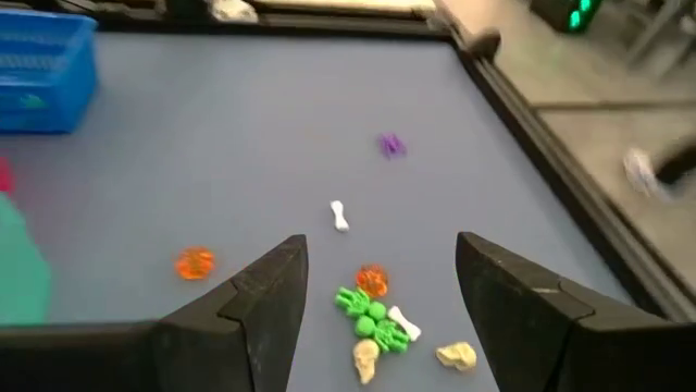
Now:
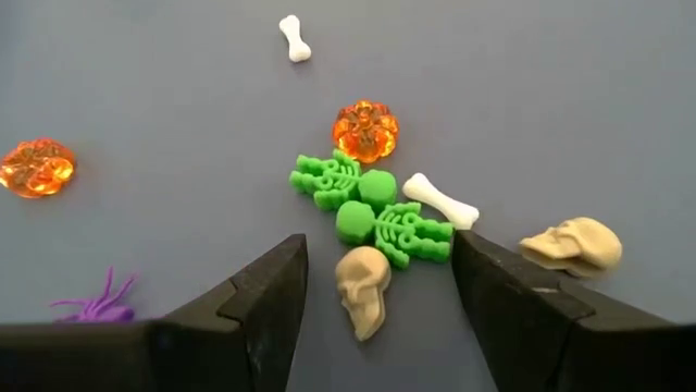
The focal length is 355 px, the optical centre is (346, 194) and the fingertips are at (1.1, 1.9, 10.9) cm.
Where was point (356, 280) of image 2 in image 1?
[365, 355]
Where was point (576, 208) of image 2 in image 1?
[463, 337]
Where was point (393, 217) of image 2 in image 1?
[383, 327]
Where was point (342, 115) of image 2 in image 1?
[362, 269]
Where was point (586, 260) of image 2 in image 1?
[462, 362]
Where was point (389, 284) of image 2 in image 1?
[377, 360]
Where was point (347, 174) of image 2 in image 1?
[364, 302]
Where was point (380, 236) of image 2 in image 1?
[376, 336]
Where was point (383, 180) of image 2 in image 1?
[380, 307]
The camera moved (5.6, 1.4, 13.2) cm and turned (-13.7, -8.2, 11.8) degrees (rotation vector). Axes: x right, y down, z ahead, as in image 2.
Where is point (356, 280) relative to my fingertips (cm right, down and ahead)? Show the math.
Match in image 1: (365, 355)
Lens distortion: small
Without the rotation = (365, 355) rotated by (13.7, 8.2, -11.8) degrees = (436, 252)
Parallax in x = 436 - 356 = 80 px
Pixels from centre = 436 - 346 = 90 px
Depth = (focal length * move right - pixels from centre * move ahead) / parallax = (355 * 5.6 - 90 * 13.2) / 80 = (1988 - 1188) / 80 = 800 / 80 = 10.0 cm
Right of the camera = (x - centre x) * depth / focal length = (356 - 346) * 10.0 / 355 = 0.3 cm
Down from the camera = (y - centre y) * depth / focal length = (280 - 194) * 10.0 / 355 = 2.4 cm
Offset = (right, down, depth) - fingertips = (0.3, 2.4, 10.0) - (1.1, 1.9, 10.9) = (-0.8, 0.5, -0.9) cm
Between the fingers? yes
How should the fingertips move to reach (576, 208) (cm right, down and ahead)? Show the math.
Match in image 1: (463, 337)
Lens distortion: small
Without the rotation = (463, 337) rotated by (13.7, 8.2, -11.8) degrees = (533, 220)
Parallax in x = 533 - 576 = -43 px
Pixels from centre = 533 - 346 = 187 px
Depth = (focal length * move right - pixels from centre * move ahead) / parallax = (355 * 5.6 - 187 * 13.2) / (-43) = (1988 - 2468.4) / (-43) = -480.4 / (-43) = 11.2 cm
Right of the camera = (x - centre x) * depth / focal length = (576 - 346) * 11.2 / 355 = 7.3 cm
Down from the camera = (y - centre y) * depth / focal length = (208 - 194) * 11.2 / 355 = 0.4 cm
Offset = (right, down, depth) - fingertips = (7.3, 0.4, 11.2) - (1.1, 1.9, 10.9) = (6.2, -1.5, 0.3) cm
Between the fingers? no
